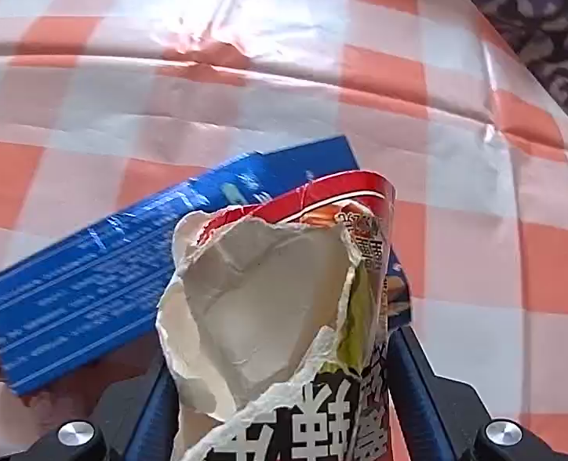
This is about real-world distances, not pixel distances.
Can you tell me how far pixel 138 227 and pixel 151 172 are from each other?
0.229 feet

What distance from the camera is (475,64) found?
0.321 m

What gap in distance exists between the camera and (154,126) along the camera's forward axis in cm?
27.2

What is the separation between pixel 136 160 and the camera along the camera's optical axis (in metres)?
0.264

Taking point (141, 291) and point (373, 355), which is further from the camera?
point (141, 291)

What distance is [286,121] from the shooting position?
0.276m

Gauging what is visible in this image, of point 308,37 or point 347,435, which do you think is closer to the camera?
point 347,435

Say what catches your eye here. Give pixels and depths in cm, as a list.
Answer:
- torn red instant-noodle cup [270,410]: 8.5 cm
- blue carton [136,269]: 19.1 cm

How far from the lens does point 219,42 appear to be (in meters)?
0.296

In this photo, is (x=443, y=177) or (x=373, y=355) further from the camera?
(x=443, y=177)

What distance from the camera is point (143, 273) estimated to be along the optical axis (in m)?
0.191

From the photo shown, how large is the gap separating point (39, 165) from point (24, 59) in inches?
3.55

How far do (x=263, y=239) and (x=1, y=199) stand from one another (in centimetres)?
21.8

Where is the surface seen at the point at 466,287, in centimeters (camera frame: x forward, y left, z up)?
(24.4, -9.7, -3.0)

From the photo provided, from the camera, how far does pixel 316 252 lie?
104 mm

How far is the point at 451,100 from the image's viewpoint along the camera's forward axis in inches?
11.66

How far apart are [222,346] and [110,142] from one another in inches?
8.02

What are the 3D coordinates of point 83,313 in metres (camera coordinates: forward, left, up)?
(0.177, 0.079, -0.033)
